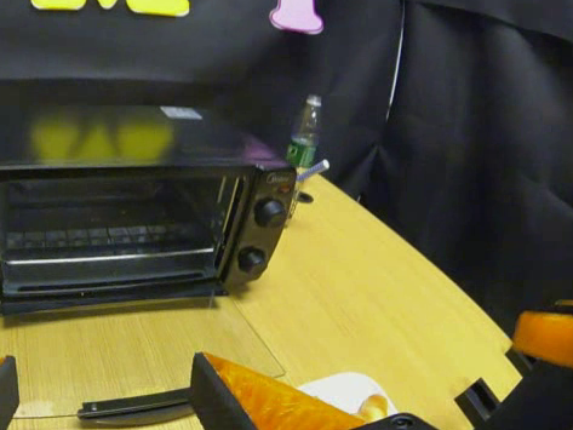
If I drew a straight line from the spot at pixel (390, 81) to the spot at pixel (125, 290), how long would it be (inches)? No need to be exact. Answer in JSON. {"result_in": 40}
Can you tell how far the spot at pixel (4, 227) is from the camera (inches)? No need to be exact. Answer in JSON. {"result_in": 11}
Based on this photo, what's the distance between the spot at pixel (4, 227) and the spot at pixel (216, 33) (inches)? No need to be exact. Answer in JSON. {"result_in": 25}
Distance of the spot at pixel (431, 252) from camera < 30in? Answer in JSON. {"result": false}
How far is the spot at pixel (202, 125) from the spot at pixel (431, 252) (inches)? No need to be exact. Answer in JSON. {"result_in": 37}
